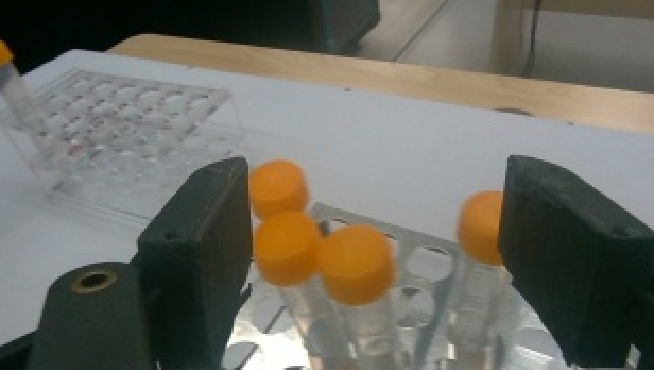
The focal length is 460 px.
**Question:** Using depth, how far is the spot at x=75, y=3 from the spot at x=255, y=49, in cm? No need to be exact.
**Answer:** 81 cm

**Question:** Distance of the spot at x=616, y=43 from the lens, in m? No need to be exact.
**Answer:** 1.92 m

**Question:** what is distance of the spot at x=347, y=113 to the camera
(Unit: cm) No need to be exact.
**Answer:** 42 cm

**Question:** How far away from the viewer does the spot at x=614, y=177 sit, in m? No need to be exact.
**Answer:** 0.32 m

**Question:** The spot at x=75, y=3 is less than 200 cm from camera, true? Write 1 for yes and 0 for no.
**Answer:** 1

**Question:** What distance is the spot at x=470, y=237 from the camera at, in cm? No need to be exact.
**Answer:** 13 cm

